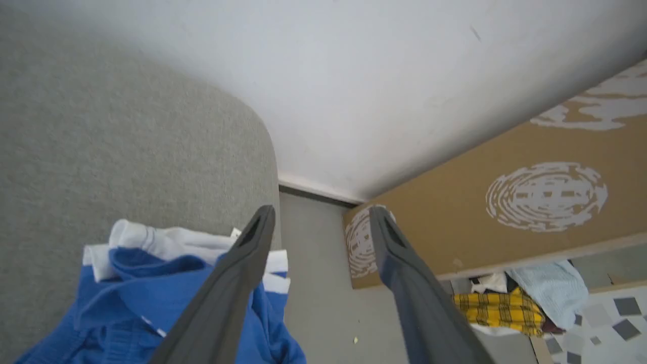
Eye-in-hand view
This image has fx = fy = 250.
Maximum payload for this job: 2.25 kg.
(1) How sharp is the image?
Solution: Somewhat soft and slightly blurry
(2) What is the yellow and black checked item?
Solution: It is a piece of plaid cloth, lying among other fabrics.
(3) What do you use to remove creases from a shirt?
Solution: An iron
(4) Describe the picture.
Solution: Two dark gripper fingers point over a grey floor, with blue and white fabric on a grey surface to the left and brown cardboard with white printing to the right.
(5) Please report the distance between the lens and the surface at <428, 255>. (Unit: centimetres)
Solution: Approx. 54.3 centimeters
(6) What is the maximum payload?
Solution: The maximum payload is 2.25 kg.
